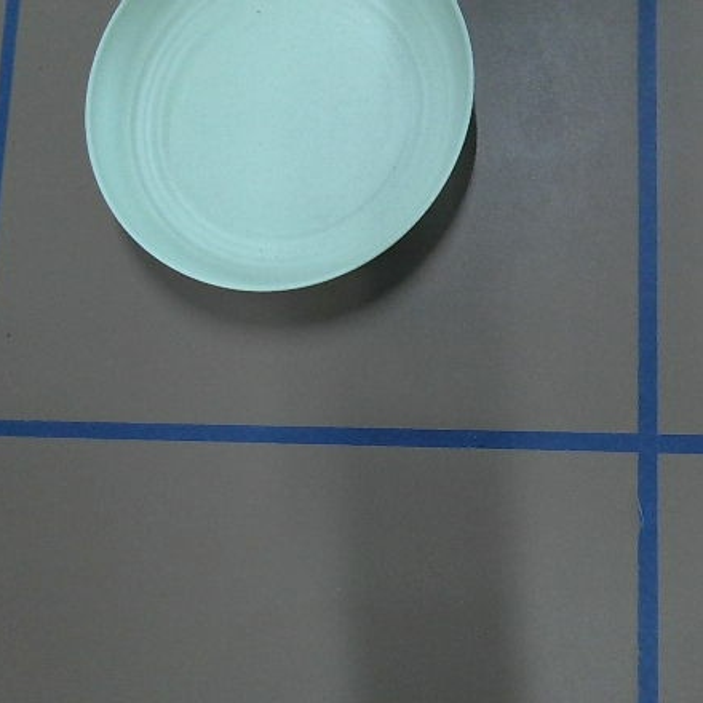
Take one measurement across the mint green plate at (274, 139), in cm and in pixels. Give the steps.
Actual size ≈ 22.1 cm
Edge pixels: (88, 145), (462, 145)
Apparent size = 462 - 88 = 374 px
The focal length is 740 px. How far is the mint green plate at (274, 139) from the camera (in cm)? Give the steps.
Depth = focal length · actual size / apparent size = 740 · 22.1 / 374 = 43.7 cm
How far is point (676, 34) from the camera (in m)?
0.417
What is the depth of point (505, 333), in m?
0.415
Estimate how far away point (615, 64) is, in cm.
42.0
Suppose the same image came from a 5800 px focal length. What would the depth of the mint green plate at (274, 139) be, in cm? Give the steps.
Depth = focal length · actual size / apparent size = 5800 · 22.1 / 374 = 342.7 cm
